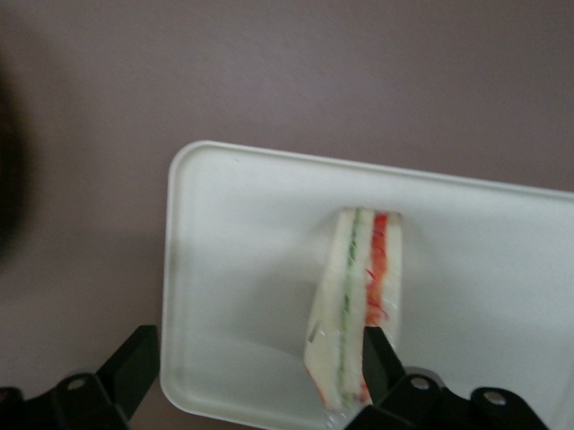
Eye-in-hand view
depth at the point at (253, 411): 34.5 centimetres.
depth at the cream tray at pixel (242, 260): 31.3 centimetres.
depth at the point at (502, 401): 9.2 centimetres.
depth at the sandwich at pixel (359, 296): 24.2 centimetres.
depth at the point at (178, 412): 35.9 centimetres.
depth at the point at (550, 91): 25.6 centimetres.
